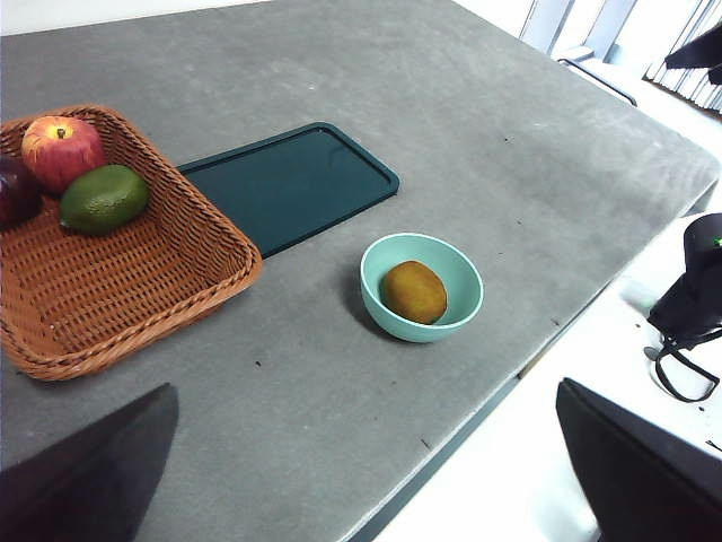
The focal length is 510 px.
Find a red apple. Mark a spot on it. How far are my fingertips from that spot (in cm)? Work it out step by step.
Where the fingertips would meet: pixel (373, 394), depth ≈ 12.3 cm
Red apple: pixel (62, 150), depth ≈ 46.5 cm
Ahead = object depth - fingertip depth = 46.5 - 12.3 = 34.2 cm
Right of the fingertips ≈ -27.8 cm
Down from the fingertips ≈ -13.9 cm
Straight-line distance = √(ahead² + right² + down²) = √(34.2² + (-27.8)² + (-13.9)²) = 46.2 cm
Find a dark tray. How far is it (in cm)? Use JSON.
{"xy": [288, 182], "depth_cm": 61.5}
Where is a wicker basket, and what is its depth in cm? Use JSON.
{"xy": [137, 294], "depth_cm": 45.5}
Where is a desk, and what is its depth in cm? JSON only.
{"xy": [474, 136], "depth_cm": 78.7}
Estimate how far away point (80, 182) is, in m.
0.461
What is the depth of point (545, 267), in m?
0.615
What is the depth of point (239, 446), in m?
0.393
